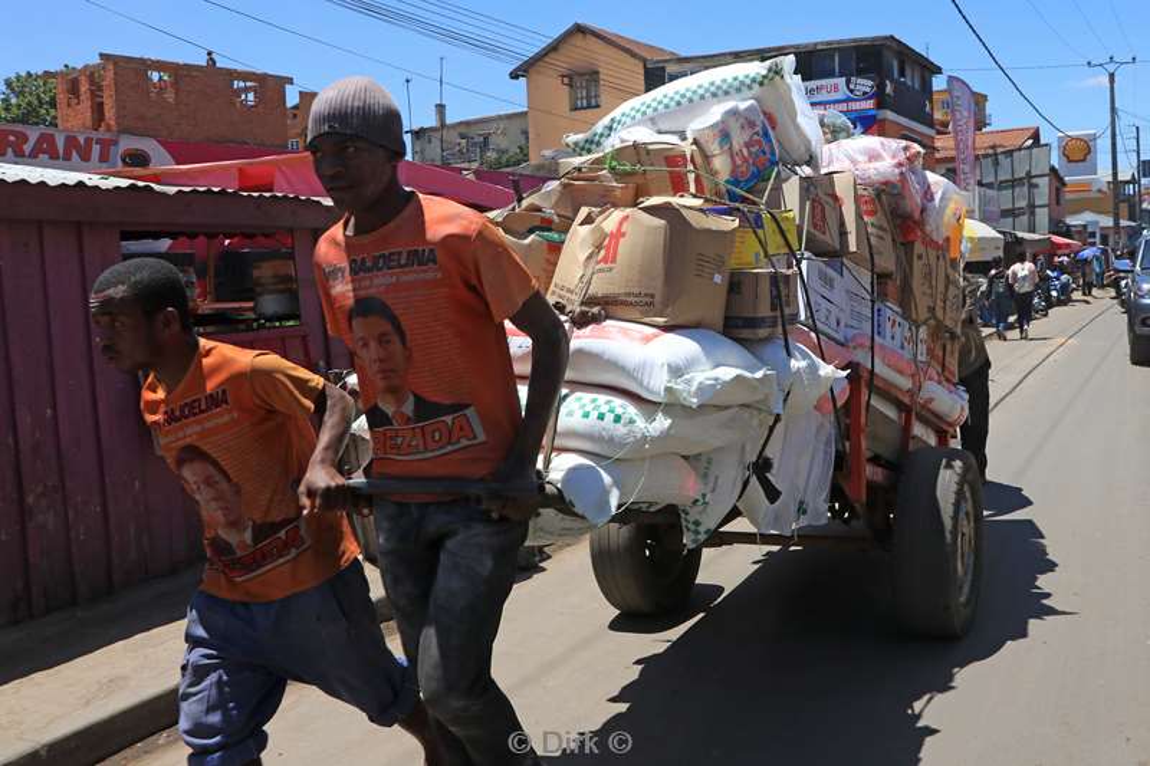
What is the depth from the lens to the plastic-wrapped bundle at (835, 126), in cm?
605.9
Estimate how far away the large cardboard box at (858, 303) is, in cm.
478.9
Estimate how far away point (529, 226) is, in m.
4.133
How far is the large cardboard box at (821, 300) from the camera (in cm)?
439.1
